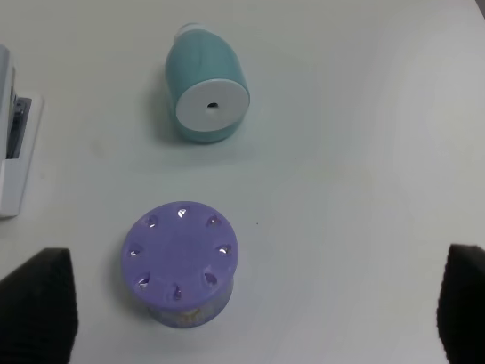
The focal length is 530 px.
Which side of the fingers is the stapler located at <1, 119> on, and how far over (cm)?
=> 18.9 centimeters left
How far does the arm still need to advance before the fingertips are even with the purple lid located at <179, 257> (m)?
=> 0.193 meters
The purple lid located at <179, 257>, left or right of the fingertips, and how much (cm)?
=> 4.6 centimeters left
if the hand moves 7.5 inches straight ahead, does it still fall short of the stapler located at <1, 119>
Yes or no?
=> yes
